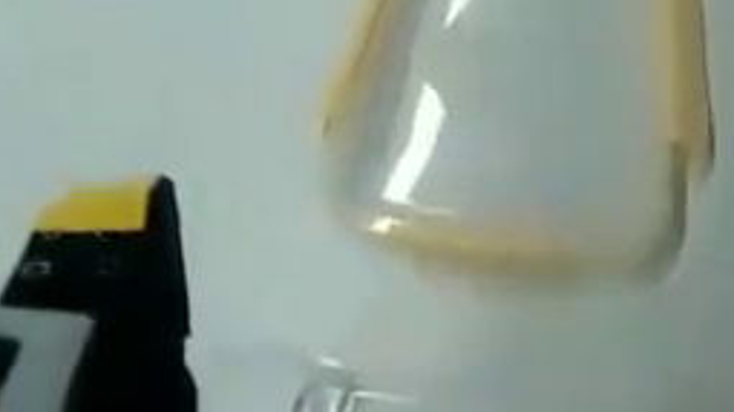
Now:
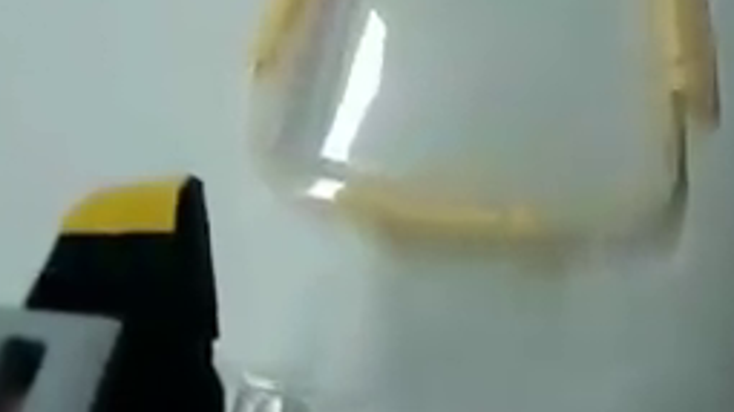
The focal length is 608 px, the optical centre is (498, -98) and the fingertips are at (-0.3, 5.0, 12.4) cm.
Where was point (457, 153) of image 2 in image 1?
[496, 195]
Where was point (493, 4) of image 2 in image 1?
[527, 72]
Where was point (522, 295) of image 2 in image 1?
[542, 312]
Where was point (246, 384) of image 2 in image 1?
[306, 387]
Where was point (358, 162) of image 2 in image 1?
[414, 203]
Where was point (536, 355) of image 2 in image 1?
[552, 362]
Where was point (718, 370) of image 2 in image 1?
[706, 376]
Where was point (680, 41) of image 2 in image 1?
[679, 99]
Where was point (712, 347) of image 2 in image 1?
[701, 356]
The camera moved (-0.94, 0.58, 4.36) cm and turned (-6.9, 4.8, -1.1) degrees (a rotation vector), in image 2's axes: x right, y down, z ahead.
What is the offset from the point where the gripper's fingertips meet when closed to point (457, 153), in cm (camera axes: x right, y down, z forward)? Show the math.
In image 1: (496, 195)
Lens distortion: too large to triangulate
Depth ≈ 18.6 cm
Right of the camera ≈ -1.3 cm
Down from the camera ≈ 8.2 cm
Offset = (right, down, depth) − fingertips = (-1.3, 8.2, 18.6) − (-0.3, 5.0, 12.4) = (-1.0, 3.2, 6.2) cm
Between the fingers? no
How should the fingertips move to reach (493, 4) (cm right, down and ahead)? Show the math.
In image 1: (527, 72)
Lens distortion: too large to triangulate
Depth ≈ 22.6 cm
Right of the camera = (x − centre x) × depth ÷ focal length = (493 − 498) × 22.6 ÷ 608 = -0.2 cm
Down from the camera = (y − centre y) × depth ÷ focal length = (4 − (-98)) × 22.6 ÷ 608 = 3.8 cm
Offset = (right, down, depth) − fingertips = (-0.2, 3.8, 22.6) − (-0.3, 5.0, 12.4) = (0.1, -1.2, 10.2) cm
Between the fingers? no
